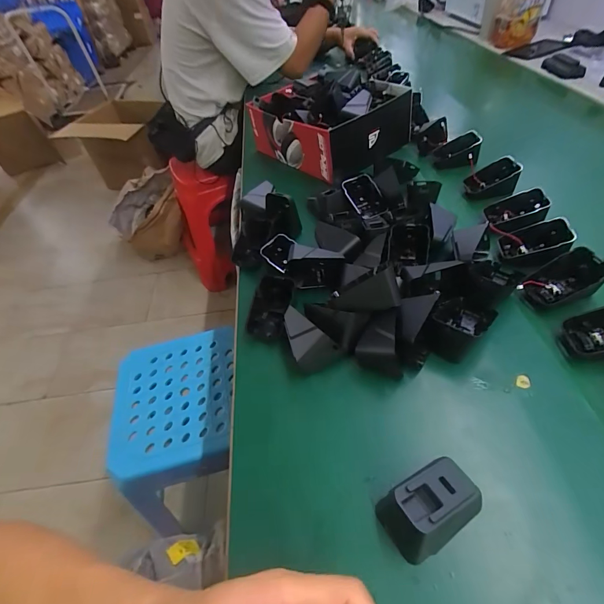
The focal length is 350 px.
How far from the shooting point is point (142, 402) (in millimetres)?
672

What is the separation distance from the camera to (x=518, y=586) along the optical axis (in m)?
0.216

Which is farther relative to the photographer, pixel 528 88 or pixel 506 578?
pixel 528 88

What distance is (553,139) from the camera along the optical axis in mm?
765

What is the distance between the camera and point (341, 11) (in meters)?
1.019

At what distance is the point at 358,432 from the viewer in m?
0.298

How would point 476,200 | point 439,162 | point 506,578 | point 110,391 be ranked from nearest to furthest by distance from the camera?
1. point 506,578
2. point 476,200
3. point 439,162
4. point 110,391

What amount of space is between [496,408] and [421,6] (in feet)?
5.841

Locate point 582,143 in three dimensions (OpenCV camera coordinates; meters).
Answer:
(0.578, -0.326, 0.724)

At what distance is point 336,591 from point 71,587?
0.599ft

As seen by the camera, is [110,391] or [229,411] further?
[110,391]

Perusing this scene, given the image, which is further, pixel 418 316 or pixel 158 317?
pixel 158 317

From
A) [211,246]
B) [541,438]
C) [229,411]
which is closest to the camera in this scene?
[541,438]

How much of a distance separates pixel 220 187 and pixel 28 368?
1.033 metres

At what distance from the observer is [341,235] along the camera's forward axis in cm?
41.9

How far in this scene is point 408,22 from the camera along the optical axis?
154.7 centimetres

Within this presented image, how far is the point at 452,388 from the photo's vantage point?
311 mm

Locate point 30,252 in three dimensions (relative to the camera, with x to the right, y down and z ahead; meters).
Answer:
(-1.399, -0.255, 1.812)

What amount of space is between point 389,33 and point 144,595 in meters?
2.144

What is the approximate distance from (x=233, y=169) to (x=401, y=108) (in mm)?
841

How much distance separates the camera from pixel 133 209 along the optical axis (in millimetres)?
1555

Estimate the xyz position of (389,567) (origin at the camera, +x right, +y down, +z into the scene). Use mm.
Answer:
(58, 177, 234)

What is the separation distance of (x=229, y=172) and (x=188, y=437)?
3.269ft
